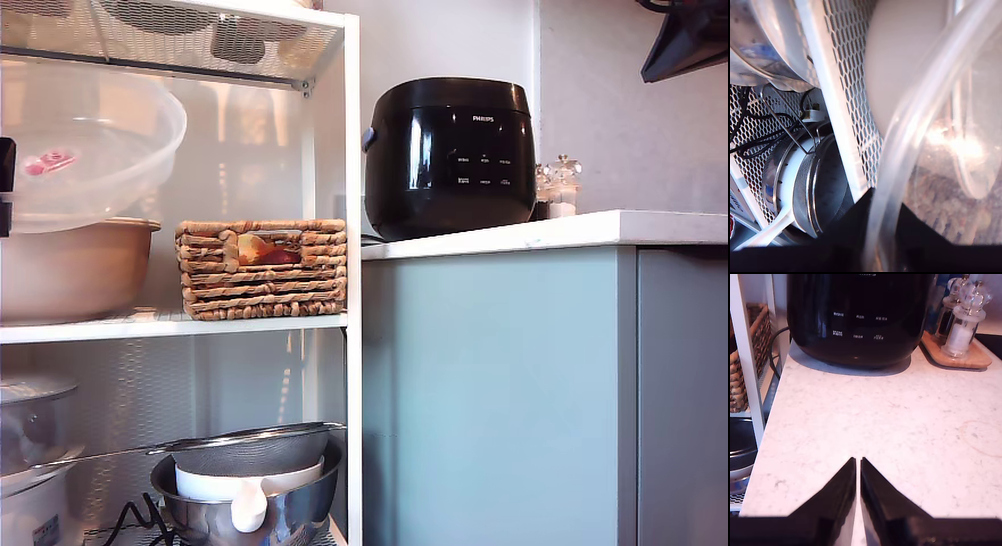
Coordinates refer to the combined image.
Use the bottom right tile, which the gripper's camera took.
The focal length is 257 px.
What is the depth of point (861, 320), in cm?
37.1
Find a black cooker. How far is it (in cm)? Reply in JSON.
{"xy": [859, 313], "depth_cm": 36.6}
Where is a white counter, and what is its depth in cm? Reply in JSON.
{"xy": [896, 432], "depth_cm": 33.1}
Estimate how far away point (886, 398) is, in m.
0.393
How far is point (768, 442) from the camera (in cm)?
29.6
